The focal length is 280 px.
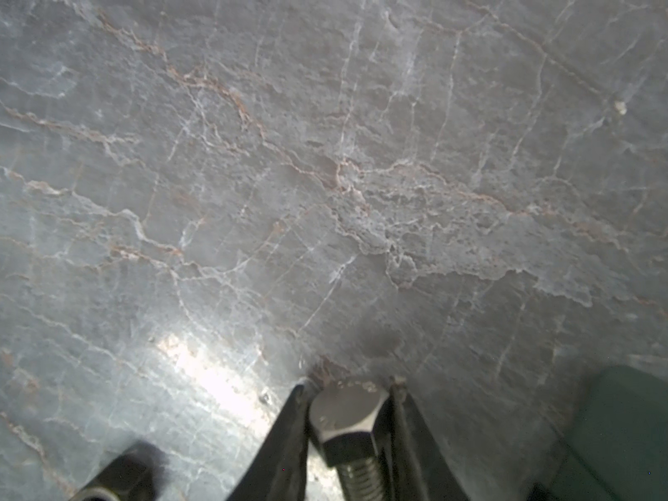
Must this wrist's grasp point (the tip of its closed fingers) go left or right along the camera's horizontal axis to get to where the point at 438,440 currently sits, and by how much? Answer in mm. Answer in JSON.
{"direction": "right", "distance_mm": 30}

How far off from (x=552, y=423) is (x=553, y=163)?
79 mm

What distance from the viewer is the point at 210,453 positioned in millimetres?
99

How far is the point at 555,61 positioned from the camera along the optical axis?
3.50 inches

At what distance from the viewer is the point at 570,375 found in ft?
0.295

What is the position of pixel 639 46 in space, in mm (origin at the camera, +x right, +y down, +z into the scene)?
(101, -62, 87)

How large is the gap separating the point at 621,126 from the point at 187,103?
0.477 ft

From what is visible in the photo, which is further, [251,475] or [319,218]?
[319,218]

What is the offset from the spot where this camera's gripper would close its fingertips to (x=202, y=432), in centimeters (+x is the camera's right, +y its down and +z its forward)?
(-4.9, 0.9, 0.3)

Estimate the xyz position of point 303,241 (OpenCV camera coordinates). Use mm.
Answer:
(-10, -3, 96)

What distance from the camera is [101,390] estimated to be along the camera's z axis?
102 millimetres

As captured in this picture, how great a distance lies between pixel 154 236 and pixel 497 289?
0.385ft

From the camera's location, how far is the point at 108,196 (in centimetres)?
10.1

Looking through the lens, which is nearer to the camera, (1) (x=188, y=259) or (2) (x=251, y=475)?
(2) (x=251, y=475)

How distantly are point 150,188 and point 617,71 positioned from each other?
161 millimetres

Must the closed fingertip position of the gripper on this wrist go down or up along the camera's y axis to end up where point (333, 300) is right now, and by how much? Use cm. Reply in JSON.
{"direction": "up", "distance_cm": 3.3}

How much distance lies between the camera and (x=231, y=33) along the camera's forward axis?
9.7 cm

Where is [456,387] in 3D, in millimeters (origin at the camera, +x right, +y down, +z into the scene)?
(41, 42, 93)

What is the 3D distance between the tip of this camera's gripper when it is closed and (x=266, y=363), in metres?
0.030

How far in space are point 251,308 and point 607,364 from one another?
11.8 centimetres

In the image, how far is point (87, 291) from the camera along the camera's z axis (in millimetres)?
102

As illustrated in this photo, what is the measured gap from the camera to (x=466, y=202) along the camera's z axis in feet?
0.301

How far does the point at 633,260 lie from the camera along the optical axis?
88 millimetres

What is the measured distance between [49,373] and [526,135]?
180 millimetres
